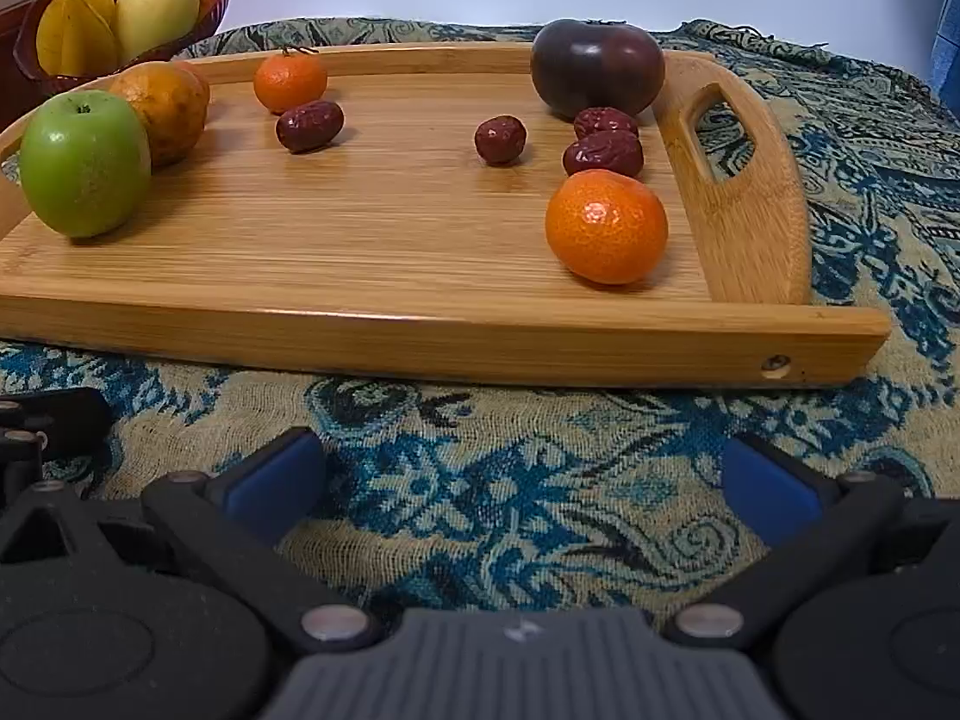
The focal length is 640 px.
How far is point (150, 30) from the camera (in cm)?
43.3
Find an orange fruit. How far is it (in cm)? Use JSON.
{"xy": [163, 111], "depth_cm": 24.7}
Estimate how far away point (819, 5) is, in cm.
63.0
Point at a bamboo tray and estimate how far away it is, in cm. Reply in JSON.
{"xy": [378, 251], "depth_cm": 21.5}
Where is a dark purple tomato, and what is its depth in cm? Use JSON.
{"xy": [599, 66], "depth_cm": 28.0}
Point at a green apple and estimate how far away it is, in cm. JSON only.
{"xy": [86, 164], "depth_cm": 19.9}
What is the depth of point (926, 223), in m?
0.26
